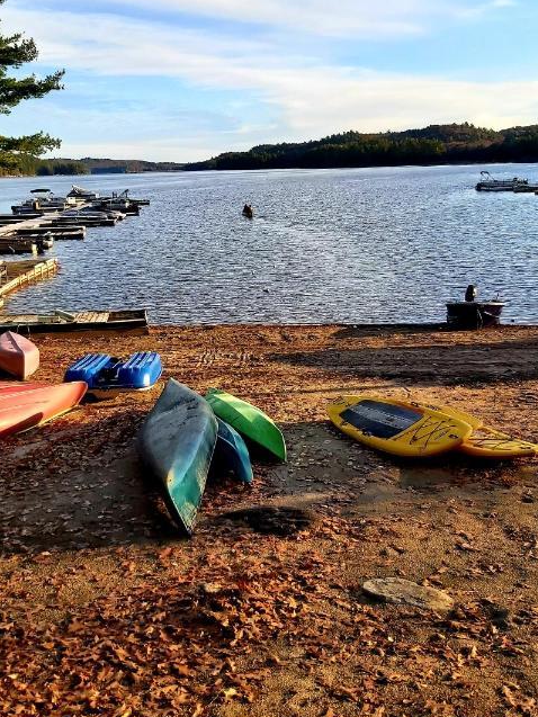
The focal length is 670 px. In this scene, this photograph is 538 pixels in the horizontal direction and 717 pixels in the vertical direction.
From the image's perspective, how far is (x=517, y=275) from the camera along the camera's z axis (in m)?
30.0

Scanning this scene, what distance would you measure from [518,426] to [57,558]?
23.9 feet

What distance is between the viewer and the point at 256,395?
12971 mm

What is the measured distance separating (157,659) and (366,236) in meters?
42.9

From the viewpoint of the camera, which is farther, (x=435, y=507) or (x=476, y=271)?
(x=476, y=271)

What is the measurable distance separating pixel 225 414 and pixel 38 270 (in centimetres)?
2540

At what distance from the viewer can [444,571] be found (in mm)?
6651

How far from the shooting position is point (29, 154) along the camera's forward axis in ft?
75.0

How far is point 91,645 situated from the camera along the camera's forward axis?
5714 mm

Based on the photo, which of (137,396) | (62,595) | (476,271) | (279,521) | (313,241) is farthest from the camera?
(313,241)

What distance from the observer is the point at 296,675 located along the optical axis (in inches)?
208

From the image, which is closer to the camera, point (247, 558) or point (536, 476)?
point (247, 558)

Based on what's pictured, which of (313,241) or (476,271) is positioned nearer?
(476,271)

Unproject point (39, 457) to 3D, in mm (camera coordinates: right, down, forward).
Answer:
(-3270, 1397, 9798)

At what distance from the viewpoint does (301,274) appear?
3216 centimetres

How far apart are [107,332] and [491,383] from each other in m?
10.8

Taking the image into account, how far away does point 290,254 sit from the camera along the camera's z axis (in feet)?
127

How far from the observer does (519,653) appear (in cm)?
547

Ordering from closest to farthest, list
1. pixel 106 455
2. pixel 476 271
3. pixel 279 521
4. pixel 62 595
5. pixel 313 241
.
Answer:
pixel 62 595 < pixel 279 521 < pixel 106 455 < pixel 476 271 < pixel 313 241

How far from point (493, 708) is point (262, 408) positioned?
293 inches

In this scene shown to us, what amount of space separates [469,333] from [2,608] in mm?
15287

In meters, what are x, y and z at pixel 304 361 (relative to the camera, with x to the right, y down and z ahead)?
(0.86, 0.06, 16.08)

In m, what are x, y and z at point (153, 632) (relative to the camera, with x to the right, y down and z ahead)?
(-0.96, 2.28, 5.85)
